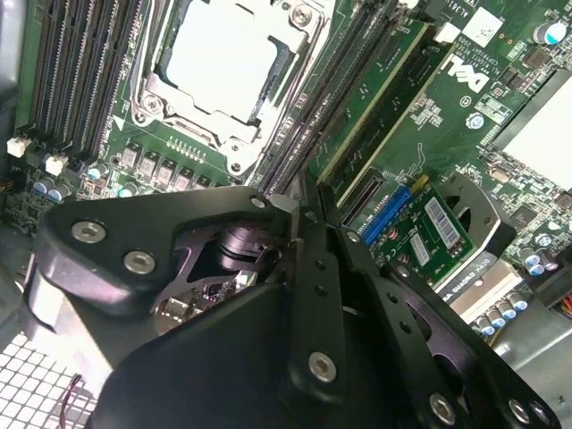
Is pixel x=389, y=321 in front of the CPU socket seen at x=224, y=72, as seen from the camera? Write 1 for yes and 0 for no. 1
